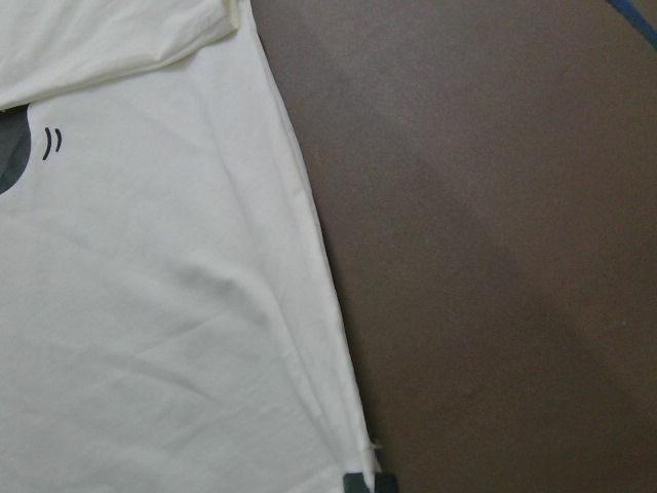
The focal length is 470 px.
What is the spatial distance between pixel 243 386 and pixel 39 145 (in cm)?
20.8

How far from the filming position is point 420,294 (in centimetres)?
23.1

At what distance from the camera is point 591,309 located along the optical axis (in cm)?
21.2

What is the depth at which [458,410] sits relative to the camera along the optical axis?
0.215m

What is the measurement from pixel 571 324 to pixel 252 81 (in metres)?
0.214

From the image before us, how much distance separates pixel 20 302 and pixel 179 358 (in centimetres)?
11.1

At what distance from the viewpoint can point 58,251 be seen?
282mm

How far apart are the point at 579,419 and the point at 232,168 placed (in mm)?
211

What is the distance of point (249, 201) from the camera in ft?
0.860

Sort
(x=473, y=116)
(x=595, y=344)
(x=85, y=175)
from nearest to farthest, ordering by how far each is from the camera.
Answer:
1. (x=595, y=344)
2. (x=473, y=116)
3. (x=85, y=175)

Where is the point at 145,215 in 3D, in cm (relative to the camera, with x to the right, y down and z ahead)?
(-10.7, -1.7, 27.5)

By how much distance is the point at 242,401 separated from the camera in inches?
9.34

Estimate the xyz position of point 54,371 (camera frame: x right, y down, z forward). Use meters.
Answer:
(-0.153, 0.070, 0.264)

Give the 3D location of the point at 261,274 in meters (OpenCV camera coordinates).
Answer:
(-0.036, 0.016, 0.251)

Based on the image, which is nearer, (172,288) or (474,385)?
(474,385)

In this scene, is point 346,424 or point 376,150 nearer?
point 346,424

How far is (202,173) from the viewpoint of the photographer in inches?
10.75

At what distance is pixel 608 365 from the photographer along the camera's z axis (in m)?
0.206

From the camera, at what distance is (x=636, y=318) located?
20.8 centimetres

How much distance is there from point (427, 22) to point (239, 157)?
0.130m

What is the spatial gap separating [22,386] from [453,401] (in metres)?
0.235

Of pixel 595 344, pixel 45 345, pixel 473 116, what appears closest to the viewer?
pixel 595 344

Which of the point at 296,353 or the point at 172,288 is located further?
the point at 172,288
